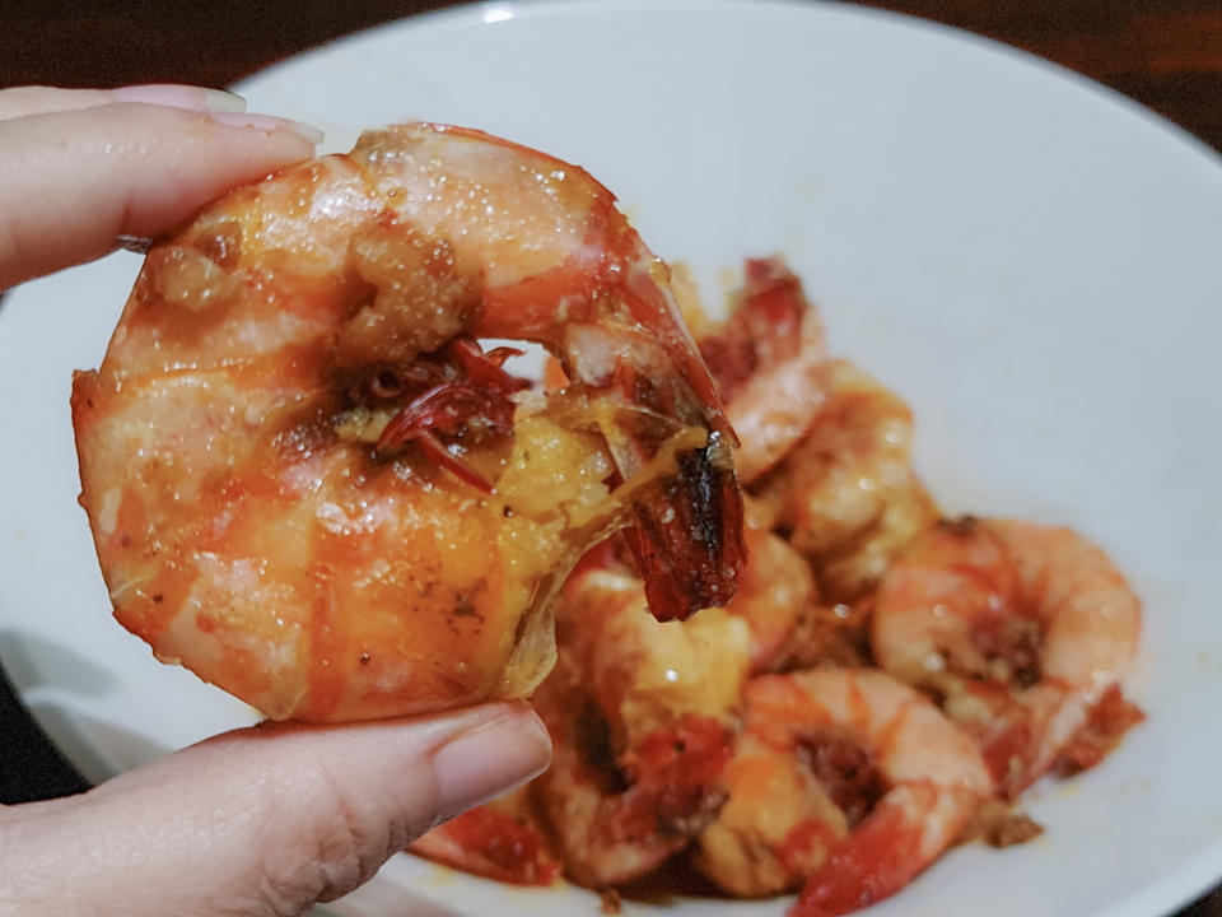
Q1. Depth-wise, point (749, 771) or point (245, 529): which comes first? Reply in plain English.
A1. That would be point (245, 529).

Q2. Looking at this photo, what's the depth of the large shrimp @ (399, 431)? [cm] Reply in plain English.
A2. The large shrimp @ (399, 431) sits about 15.5 centimetres away.

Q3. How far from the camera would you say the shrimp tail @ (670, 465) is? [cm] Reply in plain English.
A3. About 15.0 centimetres from the camera.

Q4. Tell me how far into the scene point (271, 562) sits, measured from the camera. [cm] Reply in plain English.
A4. Point (271, 562) sits about 15.4 centimetres away.

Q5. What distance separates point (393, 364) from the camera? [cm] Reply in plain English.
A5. 15.9 centimetres.

